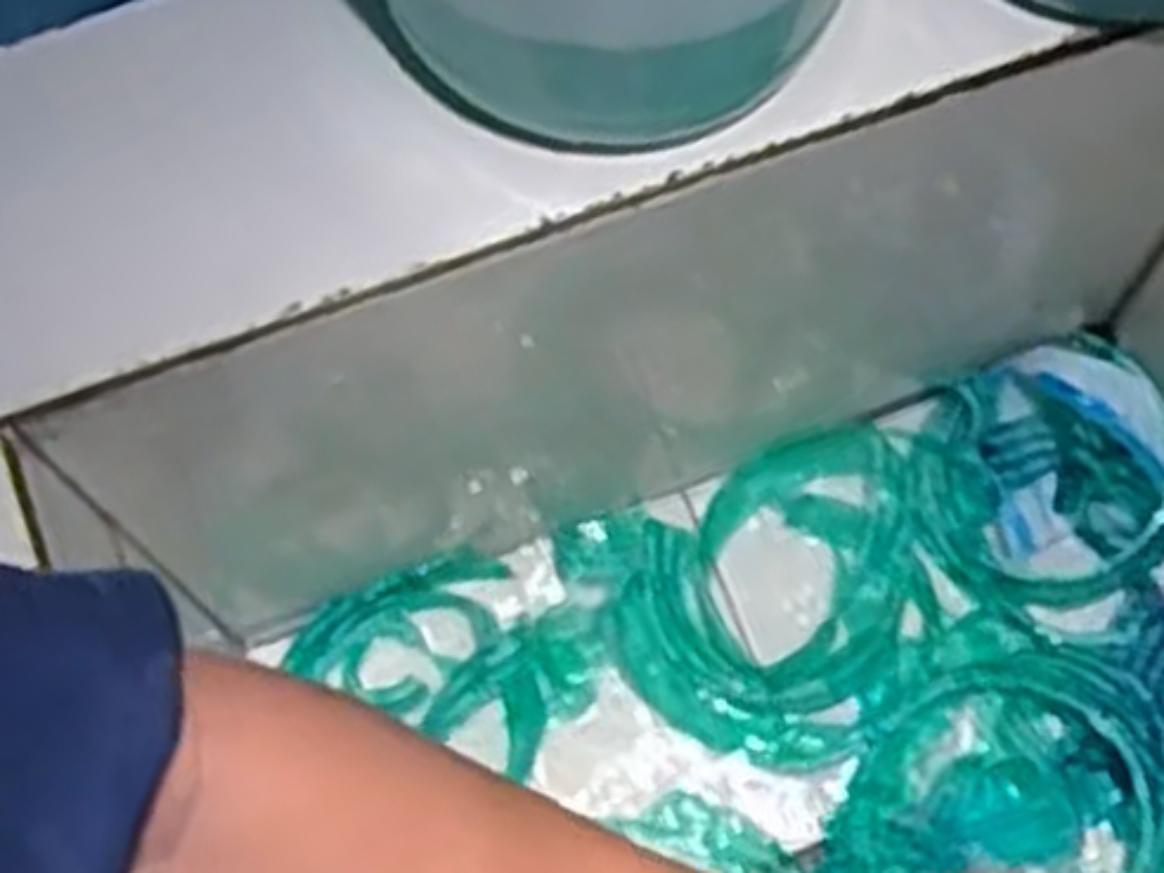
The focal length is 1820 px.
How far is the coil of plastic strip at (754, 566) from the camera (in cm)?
88.6
